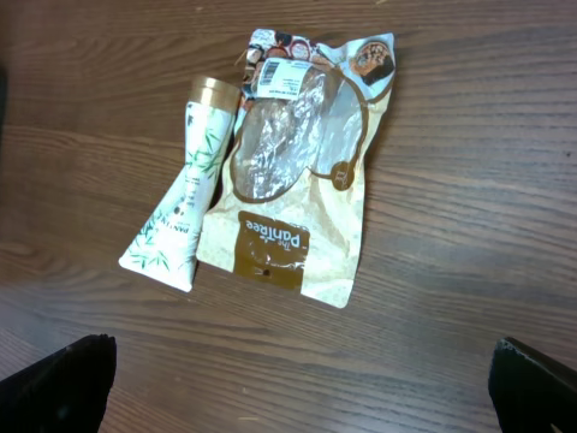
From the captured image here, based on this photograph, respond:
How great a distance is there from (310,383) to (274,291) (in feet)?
0.287

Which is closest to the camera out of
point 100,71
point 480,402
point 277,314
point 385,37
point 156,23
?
point 480,402

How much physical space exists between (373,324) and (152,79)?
36.3 centimetres

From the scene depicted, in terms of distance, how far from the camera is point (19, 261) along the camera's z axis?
0.544 metres

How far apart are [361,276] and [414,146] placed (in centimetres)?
11.8

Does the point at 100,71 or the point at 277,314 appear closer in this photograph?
the point at 277,314

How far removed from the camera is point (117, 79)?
0.483 meters

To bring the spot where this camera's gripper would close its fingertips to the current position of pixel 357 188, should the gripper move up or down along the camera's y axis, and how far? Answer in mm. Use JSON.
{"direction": "up", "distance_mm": 58}

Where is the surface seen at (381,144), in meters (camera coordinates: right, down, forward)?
(0.080, -0.062, 0.333)

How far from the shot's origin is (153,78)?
1.496 feet

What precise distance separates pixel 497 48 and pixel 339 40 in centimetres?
13.4

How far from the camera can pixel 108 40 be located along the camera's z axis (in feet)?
1.620

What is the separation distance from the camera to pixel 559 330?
269 mm

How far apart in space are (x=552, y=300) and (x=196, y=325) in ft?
1.045

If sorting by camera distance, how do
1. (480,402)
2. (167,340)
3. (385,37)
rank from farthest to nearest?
(167,340), (385,37), (480,402)

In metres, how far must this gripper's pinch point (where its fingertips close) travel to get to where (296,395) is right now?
0.289

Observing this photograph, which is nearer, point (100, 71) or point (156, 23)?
point (156, 23)

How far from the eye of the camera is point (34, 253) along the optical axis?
531mm

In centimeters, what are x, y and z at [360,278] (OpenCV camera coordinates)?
(6.2, 5.3, 33.5)

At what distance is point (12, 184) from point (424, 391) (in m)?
0.594

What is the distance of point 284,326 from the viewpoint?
36.3 centimetres

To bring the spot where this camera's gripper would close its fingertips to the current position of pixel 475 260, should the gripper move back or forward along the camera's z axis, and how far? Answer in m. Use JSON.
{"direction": "forward", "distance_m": 0.201}

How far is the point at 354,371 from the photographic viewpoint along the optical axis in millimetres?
332

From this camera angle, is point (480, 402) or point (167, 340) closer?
point (480, 402)

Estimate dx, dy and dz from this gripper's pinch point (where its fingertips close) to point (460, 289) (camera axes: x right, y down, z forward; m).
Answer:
(0.132, 0.022, 0.204)

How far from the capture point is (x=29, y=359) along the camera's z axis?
52.1cm

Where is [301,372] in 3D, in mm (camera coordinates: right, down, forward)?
(12, 141, 353)
